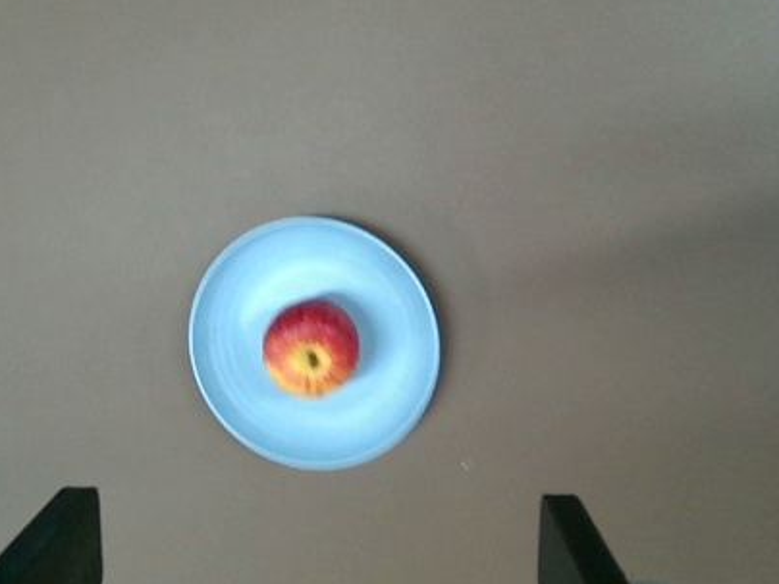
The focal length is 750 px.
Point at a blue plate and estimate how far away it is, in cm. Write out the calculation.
Pixel: (292, 261)
Edges: (189, 344), (438, 344)
Size in the image = 438 - 189 = 249 px
Physical size ≈ 20.0 cm
Distance from the camera = focal length * physical size / size in the image = 750 * 20.0 / 249 = 60.2 cm
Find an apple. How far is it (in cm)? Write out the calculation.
Pixel: (313, 334)
Edges: (277, 383), (346, 313)
Size in the image = sqrt((346 - 277)^2 + (383 - 313)^2) = 98 px
Physical size ≈ 7.2 cm
Distance from the camera = focal length * physical size / size in the image = 750 * 7.2 / 98 = 55.1 cm
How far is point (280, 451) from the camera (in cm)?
60.7
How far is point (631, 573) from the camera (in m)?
0.595
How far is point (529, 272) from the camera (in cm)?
57.7
